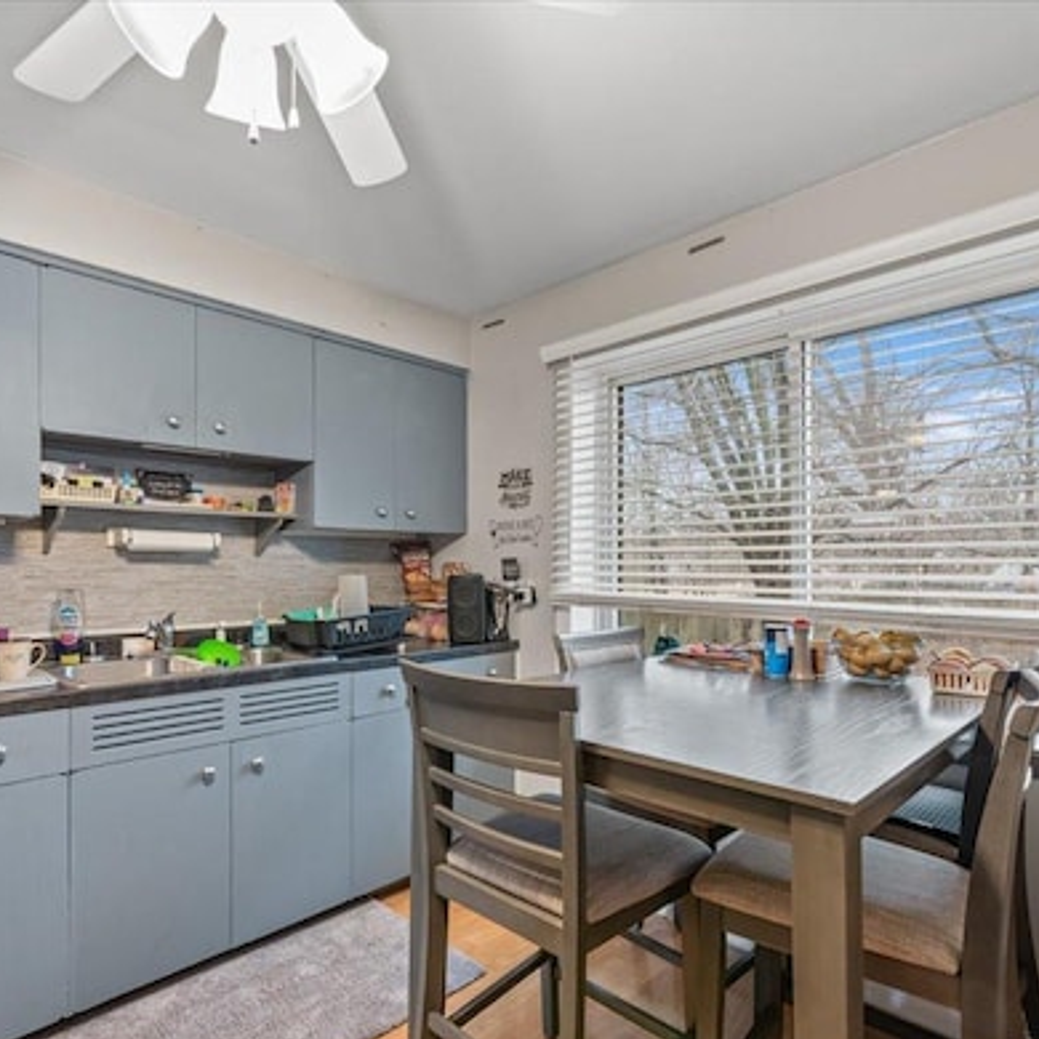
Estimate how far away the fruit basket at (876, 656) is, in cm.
182.3
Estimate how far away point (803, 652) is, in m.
1.90
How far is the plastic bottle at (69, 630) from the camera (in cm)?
234.2
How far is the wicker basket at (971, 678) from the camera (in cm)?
163.3
